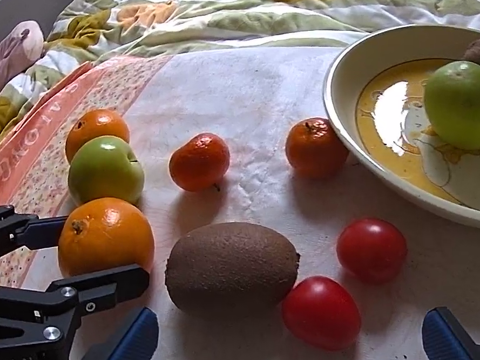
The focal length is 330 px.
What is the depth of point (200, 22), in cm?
74.6
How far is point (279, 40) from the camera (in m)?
0.636
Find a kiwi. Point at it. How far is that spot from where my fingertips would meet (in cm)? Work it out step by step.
Where the fingertips would meet: pixel (290, 310), depth ~ 12.9 cm
Kiwi: pixel (225, 267), depth ~ 13.9 cm
Forward = object depth - fingertip depth = 13.9 - 12.9 = 1.0 cm
Right of the fingertips ~ -2.8 cm
Down from the fingertips ~ -1.5 cm
Total distance = sqrt(forward**2 + right**2 + down**2) = sqrt(1.0**2 + (-2.8)**2 + (-1.5)**2) = 3.3 cm
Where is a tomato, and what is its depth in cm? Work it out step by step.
Position in the image: (318, 311)
Edges: (291, 291), (356, 338)
Span in pixels = sqrt((356 - 291)**2 + (338 - 291)**2) = 80 px
Real span ~ 3.5 cm
Depth = focal length * real span / span in pixels = 330 * 3.5 / 80 = 14.4 cm
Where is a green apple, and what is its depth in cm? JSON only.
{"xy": [465, 106], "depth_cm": 15.6}
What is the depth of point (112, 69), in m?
0.364
